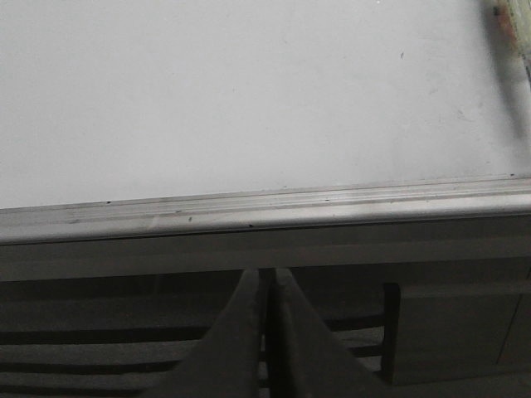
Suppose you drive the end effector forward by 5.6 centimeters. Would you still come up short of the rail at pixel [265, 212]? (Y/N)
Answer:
Y.
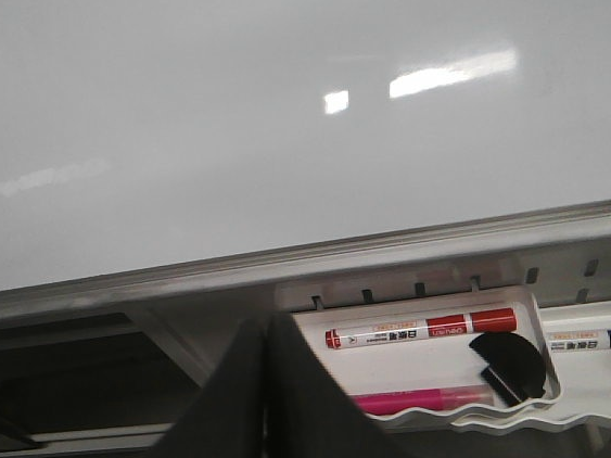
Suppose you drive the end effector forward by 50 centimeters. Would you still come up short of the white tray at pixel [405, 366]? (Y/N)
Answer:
N.
